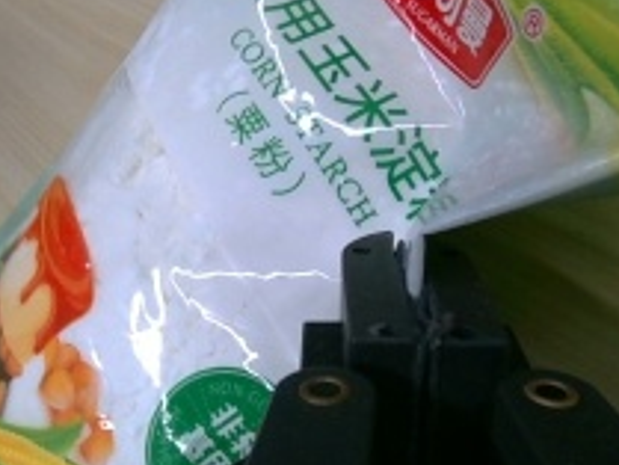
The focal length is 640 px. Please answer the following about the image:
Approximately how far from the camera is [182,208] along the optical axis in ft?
0.408

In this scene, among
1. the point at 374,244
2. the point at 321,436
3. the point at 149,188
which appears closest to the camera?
the point at 321,436

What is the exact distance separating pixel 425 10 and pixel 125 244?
0.073 meters

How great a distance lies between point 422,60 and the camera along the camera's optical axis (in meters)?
0.109

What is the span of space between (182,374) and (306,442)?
5.5 centimetres

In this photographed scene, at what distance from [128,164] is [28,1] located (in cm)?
16.1

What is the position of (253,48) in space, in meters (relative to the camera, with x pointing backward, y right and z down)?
(-0.125, -0.011, -0.035)

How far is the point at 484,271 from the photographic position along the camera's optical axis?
5.60 inches

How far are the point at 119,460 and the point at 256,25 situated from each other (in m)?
0.084

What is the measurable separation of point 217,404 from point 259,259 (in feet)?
0.084

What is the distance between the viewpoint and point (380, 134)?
0.108 m

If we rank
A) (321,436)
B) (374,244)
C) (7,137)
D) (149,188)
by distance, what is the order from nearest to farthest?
(321,436)
(374,244)
(149,188)
(7,137)

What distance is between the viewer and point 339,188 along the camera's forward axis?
0.361 feet

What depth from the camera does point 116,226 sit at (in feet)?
0.438

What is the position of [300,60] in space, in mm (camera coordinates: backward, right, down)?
(-118, -2, -31)

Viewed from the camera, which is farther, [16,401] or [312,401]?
[16,401]

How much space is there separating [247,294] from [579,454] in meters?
0.065

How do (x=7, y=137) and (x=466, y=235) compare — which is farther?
(x=7, y=137)

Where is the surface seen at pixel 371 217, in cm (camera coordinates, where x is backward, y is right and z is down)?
(-10.7, 1.0, -0.2)

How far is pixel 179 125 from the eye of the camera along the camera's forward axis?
13.0cm

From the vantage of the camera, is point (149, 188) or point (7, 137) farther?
point (7, 137)

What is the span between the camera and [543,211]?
0.475 ft

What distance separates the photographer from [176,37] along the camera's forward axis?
13.8 centimetres
